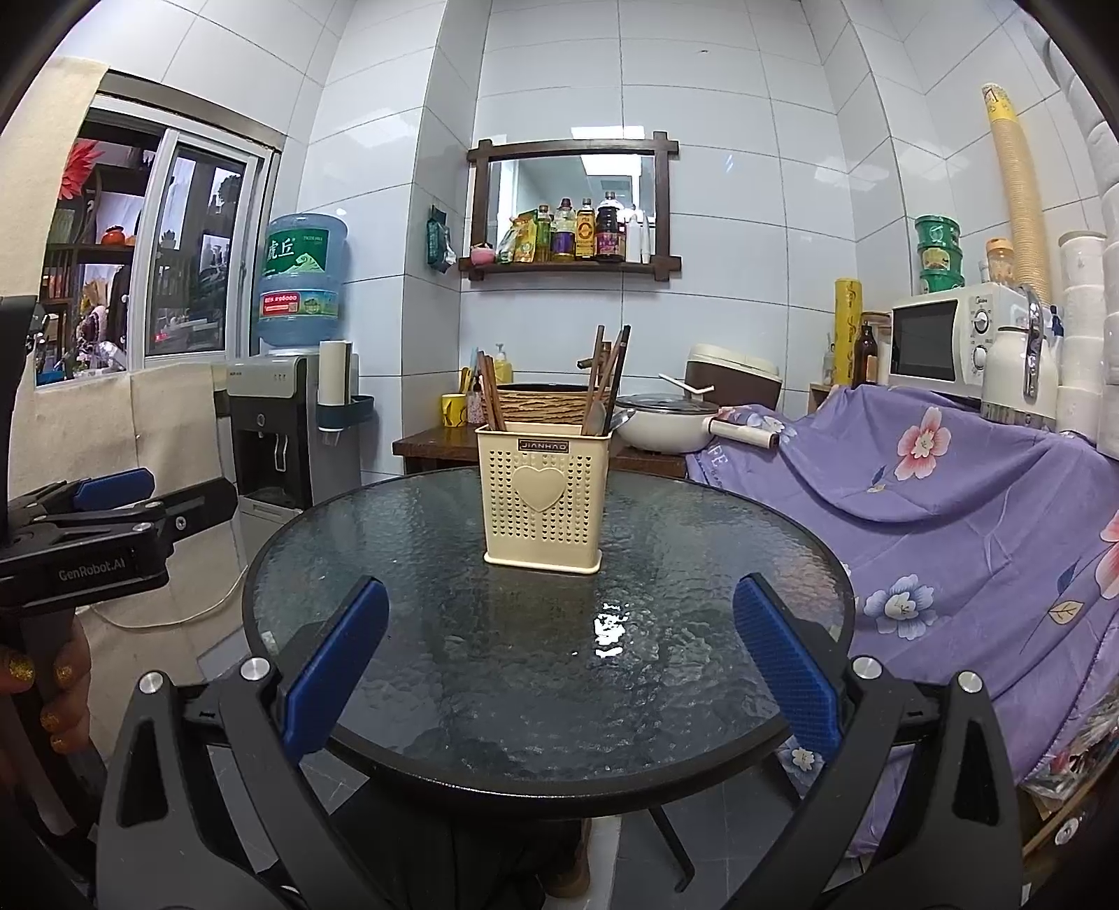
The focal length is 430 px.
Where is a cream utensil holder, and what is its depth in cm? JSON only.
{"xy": [542, 472], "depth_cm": 44.8}
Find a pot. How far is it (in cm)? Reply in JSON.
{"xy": [662, 425], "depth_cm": 102.3}
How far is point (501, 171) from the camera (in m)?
1.38
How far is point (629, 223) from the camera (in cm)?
127.2
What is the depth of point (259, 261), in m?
1.04
